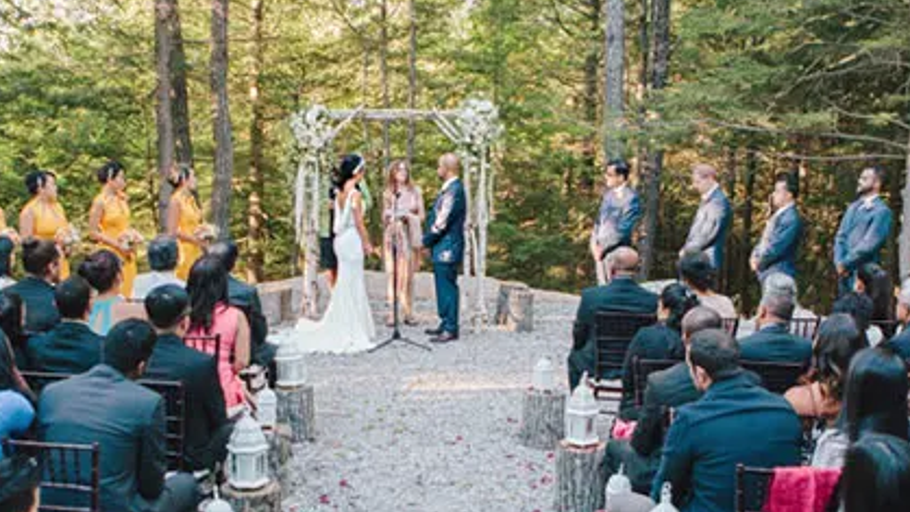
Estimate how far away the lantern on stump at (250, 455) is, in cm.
441.0
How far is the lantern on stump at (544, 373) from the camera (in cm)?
675.0
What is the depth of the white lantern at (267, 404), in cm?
520.3
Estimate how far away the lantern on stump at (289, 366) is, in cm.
687.5
